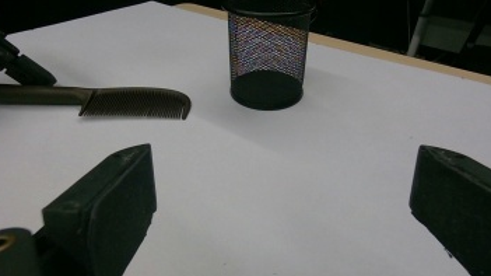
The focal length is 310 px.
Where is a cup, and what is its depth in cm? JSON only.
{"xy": [269, 14], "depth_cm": 25.8}
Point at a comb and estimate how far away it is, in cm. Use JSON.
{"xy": [119, 101], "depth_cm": 31.9}
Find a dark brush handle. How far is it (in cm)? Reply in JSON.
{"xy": [6, 94], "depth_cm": 31.0}
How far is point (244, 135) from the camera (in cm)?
28.6
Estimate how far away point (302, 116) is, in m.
0.31
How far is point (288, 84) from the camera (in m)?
0.31
